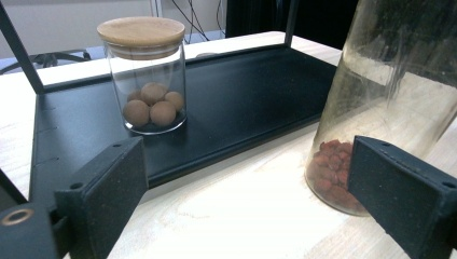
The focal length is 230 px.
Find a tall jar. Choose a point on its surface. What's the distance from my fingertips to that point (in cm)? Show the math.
Where the fingertips would meet: at (248, 145), depth: about 11.4 cm
Tall jar: at (141, 39), depth: about 16.5 cm
Ahead = object depth - fingertip depth = 16.5 - 11.4 = 5.1 cm
Right of the fingertips: about -7.1 cm
Down from the fingertips: about -7.1 cm
Distance = sqrt(ahead^2 + right^2 + down^2) = sqrt(5.1^2 + (-7.1)^2 + (-7.1)^2) = 11.3 cm
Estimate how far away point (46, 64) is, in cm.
165.2
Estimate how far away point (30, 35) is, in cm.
122.6
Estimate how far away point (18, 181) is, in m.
0.177
